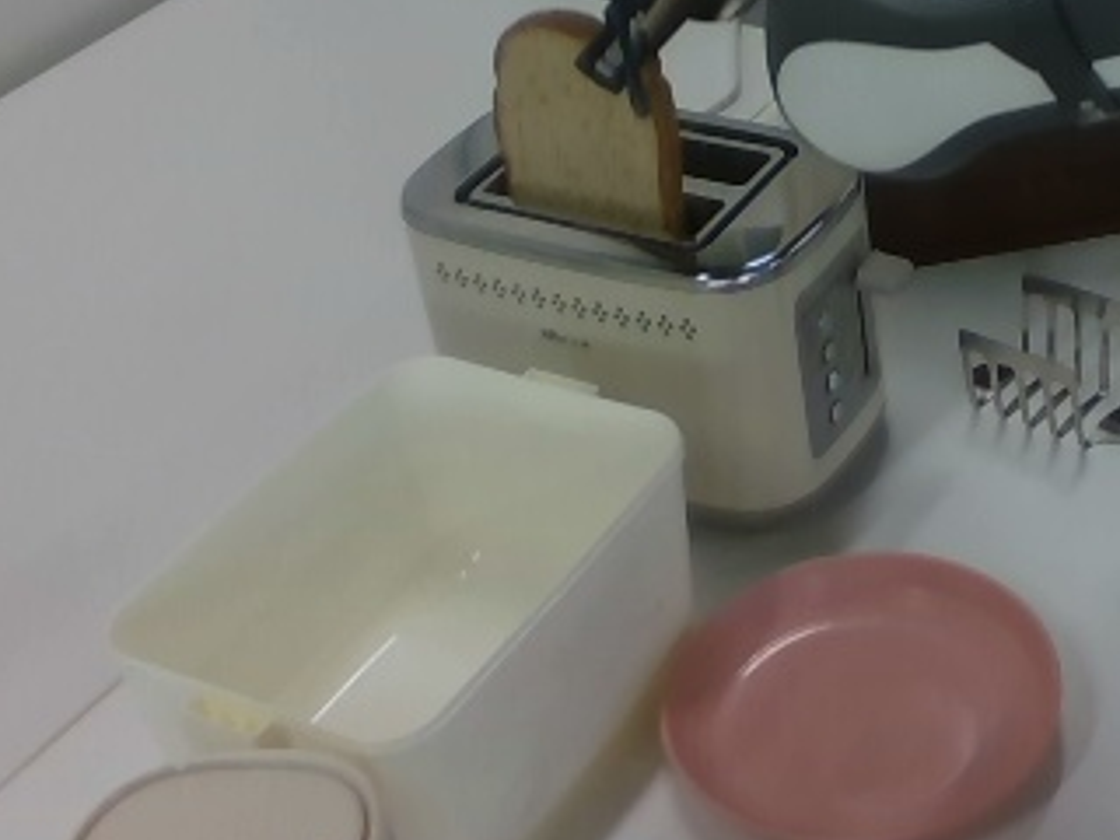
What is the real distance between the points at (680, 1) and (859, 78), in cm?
20.1
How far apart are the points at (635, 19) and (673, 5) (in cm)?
3.0
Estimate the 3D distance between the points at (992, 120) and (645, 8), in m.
0.26
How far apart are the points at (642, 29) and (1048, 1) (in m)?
0.31
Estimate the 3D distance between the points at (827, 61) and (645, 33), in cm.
21.9
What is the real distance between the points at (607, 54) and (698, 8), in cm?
5.6
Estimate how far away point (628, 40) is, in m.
1.03
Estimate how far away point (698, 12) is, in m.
1.00
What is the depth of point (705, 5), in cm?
99.8
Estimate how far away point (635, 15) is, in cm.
102.5
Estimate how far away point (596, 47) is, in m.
1.04
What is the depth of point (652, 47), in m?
1.07
